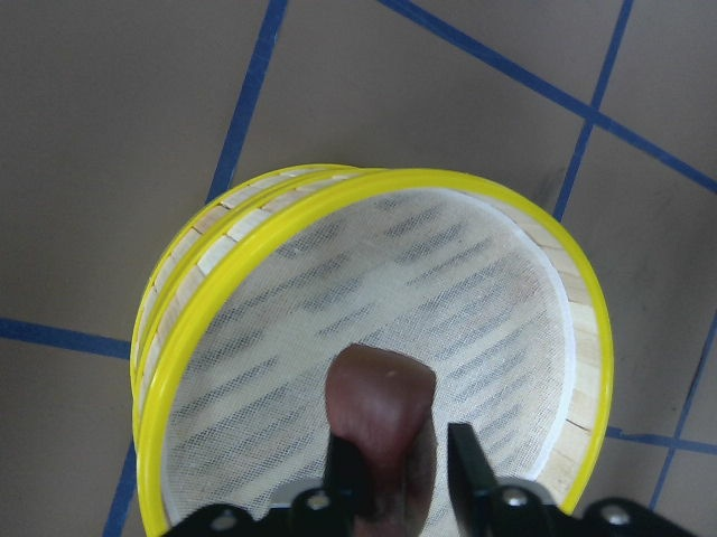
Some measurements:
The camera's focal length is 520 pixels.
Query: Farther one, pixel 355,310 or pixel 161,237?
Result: pixel 161,237
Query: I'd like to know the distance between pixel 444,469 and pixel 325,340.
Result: 4.0 in
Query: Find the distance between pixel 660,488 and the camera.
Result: 19.9 in
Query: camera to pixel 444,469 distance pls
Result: 10.6 in
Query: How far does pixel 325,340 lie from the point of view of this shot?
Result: 9.1 in
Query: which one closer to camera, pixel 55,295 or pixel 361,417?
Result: pixel 361,417
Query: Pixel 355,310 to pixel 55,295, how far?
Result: 6.1 in
